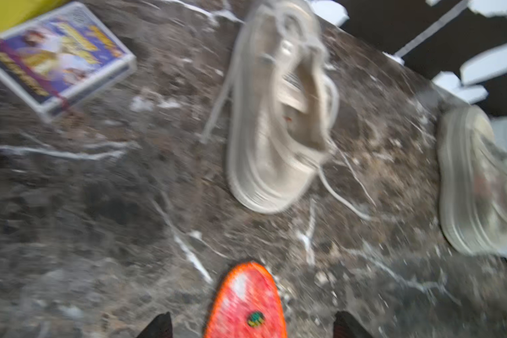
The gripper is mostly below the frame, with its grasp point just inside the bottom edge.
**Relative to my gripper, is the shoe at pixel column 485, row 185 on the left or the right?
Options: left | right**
right

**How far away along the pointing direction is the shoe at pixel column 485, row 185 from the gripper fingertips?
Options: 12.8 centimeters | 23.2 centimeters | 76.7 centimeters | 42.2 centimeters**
23.2 centimeters

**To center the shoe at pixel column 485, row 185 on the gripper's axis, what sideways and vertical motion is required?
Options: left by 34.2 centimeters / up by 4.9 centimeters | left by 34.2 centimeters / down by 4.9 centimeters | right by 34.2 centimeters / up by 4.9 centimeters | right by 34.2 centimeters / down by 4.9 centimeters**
right by 34.2 centimeters / down by 4.9 centimeters

